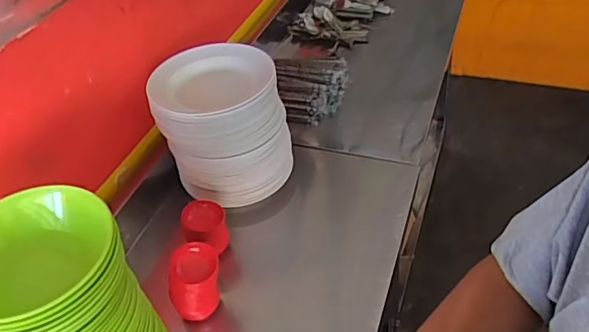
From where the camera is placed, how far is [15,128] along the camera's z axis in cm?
75.1

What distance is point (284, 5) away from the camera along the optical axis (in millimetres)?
1565

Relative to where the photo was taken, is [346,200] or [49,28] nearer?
[49,28]

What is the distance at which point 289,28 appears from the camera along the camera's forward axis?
1.548 meters

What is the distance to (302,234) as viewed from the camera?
40.56 inches

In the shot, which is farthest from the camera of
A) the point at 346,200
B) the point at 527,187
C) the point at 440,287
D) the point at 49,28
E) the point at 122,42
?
the point at 527,187

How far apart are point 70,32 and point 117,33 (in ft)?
0.428

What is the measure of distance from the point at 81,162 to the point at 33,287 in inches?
16.00

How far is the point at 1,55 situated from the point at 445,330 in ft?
2.147

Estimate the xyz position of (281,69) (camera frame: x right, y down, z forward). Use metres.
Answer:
(-0.031, -0.246, 1.280)

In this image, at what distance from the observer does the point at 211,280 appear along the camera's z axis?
29.60 inches

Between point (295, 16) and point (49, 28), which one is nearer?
point (49, 28)

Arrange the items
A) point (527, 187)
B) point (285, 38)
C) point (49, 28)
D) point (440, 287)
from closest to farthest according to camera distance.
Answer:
point (49, 28)
point (285, 38)
point (440, 287)
point (527, 187)

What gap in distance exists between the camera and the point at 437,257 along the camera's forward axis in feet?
6.181

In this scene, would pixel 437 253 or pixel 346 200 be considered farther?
pixel 437 253

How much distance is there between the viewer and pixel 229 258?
0.962m

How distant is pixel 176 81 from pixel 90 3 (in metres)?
0.189

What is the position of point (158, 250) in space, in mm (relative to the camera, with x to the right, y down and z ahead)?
(-293, 181, 1096)

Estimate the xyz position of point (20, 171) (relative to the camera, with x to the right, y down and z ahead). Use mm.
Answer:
(-407, 8, 762)

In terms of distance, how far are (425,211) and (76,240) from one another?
4.993 ft

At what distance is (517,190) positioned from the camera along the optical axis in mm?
2049

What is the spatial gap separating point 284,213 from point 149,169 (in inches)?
11.23

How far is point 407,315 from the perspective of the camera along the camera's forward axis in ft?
5.574
